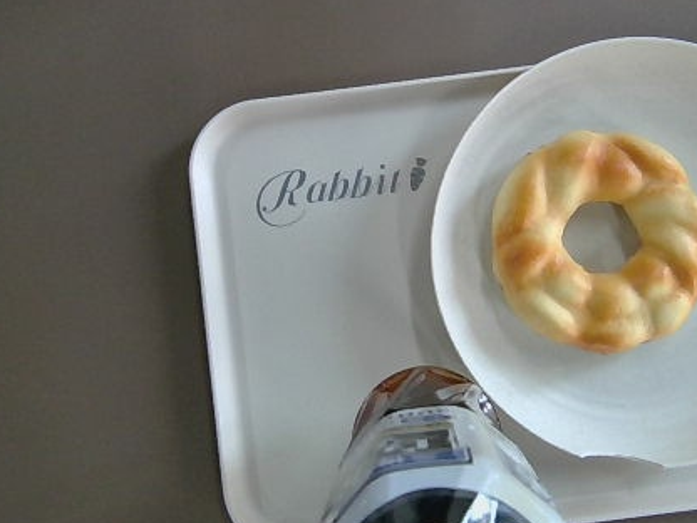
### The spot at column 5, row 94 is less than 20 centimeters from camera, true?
No.

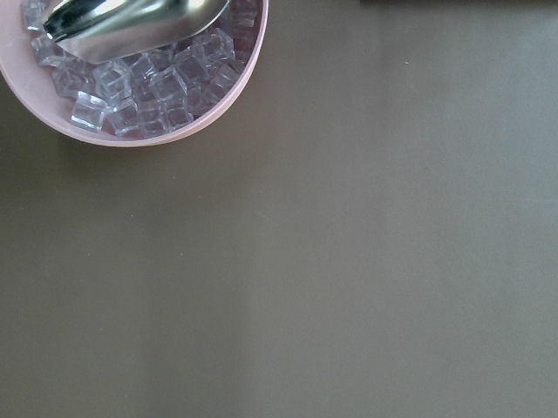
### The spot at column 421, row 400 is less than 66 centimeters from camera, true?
Yes.

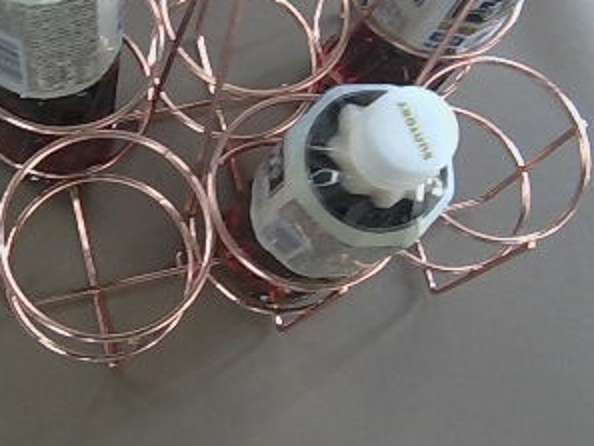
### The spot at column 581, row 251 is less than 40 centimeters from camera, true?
No.

